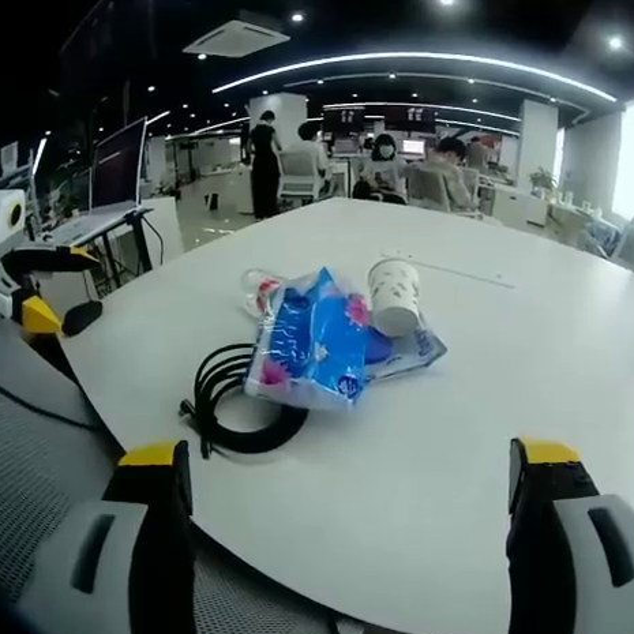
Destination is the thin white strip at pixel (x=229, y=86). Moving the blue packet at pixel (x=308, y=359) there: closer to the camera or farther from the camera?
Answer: farther
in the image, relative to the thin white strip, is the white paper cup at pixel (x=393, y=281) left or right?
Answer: right
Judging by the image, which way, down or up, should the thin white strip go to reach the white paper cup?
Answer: down
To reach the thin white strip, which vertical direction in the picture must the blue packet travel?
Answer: up
